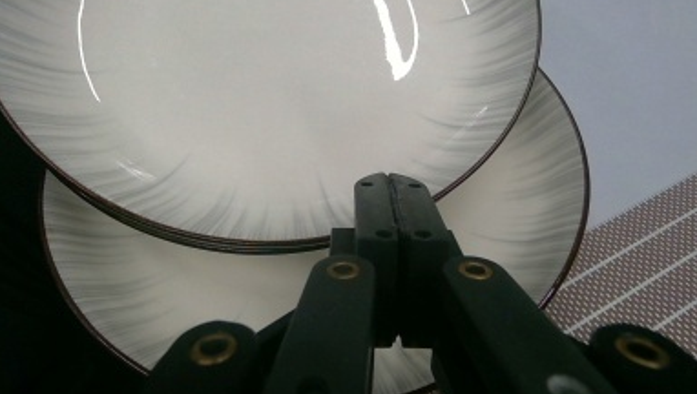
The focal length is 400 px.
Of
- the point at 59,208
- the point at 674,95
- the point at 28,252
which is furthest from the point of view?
the point at 28,252

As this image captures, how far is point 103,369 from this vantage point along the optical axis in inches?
8.24

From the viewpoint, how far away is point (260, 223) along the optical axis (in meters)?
0.14

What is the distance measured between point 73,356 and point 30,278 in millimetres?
49

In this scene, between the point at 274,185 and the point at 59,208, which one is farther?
the point at 274,185

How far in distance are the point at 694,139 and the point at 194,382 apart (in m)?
0.22

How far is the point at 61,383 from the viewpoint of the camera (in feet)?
0.65

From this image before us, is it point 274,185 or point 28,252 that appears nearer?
point 274,185

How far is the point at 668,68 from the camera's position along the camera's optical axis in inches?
8.04

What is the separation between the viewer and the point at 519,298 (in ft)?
0.21

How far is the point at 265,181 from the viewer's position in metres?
0.16

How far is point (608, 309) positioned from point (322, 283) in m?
0.12

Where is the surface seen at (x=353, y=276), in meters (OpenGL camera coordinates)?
(0.001, -0.014, -0.071)

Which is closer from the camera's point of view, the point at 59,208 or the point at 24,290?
the point at 59,208

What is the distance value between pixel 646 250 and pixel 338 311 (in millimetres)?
143

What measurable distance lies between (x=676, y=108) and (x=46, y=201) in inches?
10.35

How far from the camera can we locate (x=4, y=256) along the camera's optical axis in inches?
8.35

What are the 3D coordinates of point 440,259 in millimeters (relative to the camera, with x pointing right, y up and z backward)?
(18, -13, -79)

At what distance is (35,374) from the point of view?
19.4 centimetres

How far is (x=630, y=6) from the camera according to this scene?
0.23 meters

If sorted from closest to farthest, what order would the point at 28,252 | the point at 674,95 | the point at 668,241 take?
the point at 668,241 → the point at 674,95 → the point at 28,252

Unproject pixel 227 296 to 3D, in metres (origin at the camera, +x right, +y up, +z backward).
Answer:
(-0.039, -0.032, -0.127)

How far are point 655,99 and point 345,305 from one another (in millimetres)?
209
